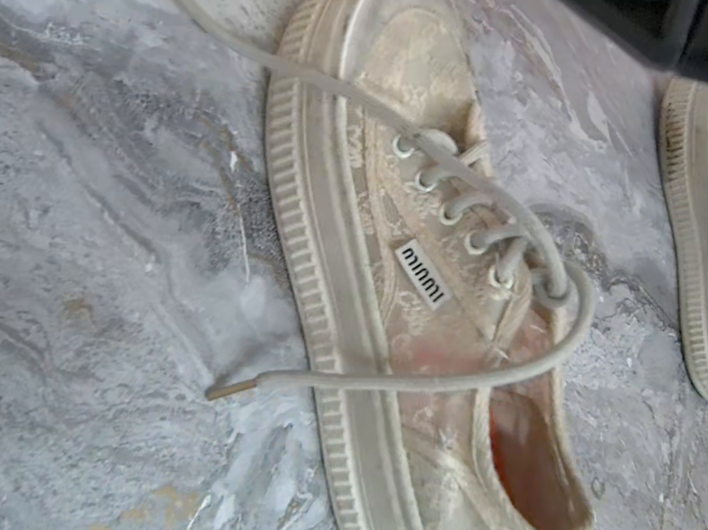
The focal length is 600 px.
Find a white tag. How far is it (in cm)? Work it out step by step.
Location: (410, 254)
Opposite edges: (403, 245), (442, 303)
Size in the image = sqrt((442 - 403)^2 + (303 - 245)^2) = 70 px
Physical size: about 2.4 cm
Depth = focal length * physical size / size in the image = 600 * 2.4 / 70 = 20.6 cm
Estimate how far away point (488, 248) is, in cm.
21.5
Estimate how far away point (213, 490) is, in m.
0.216
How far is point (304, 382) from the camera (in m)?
0.230
